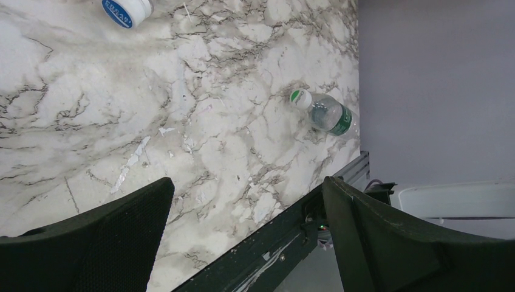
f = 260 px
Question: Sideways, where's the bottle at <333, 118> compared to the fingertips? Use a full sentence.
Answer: The side-to-side move that centers the gripper on the bottle at <333, 118> is 143 mm to the right.

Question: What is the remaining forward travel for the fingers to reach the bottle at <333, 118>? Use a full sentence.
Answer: In the gripper's forward direction, the gap from the tips to the bottle at <333, 118> measures 266 mm.

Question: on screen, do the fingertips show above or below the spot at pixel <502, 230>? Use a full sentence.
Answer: In the image, the fingertips are above the spot at pixel <502, 230>.

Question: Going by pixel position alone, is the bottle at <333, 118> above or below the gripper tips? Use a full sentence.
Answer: In the frame, the bottle at <333, 118> is above the gripper tips.

